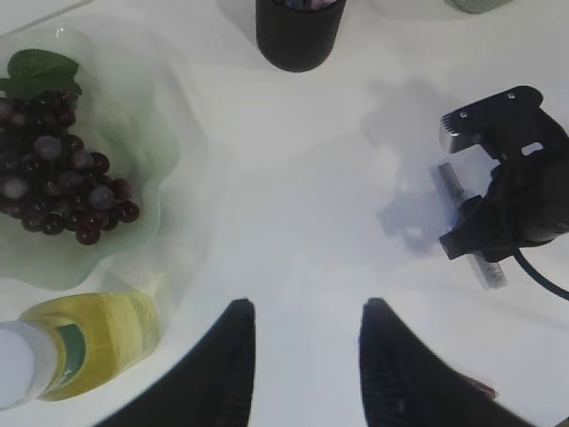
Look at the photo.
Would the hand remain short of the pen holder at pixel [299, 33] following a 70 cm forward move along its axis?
No
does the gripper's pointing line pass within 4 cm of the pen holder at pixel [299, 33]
No
